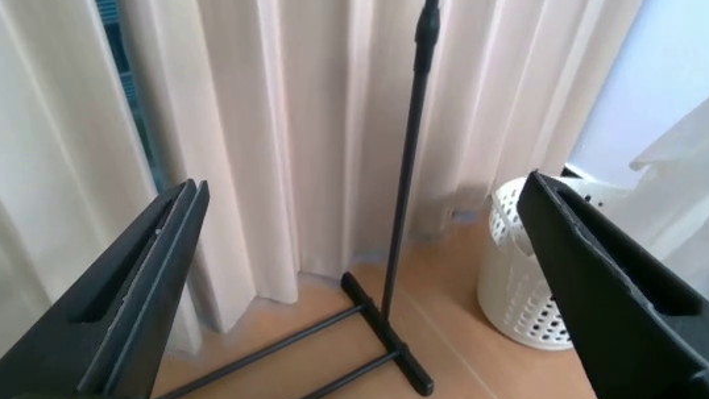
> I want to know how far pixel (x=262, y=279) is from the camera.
approx. 1142 mm
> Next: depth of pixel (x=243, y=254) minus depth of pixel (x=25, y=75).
approx. 466 mm
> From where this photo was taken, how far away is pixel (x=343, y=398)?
approx. 1038 mm
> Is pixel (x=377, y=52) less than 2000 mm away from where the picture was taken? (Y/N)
Y
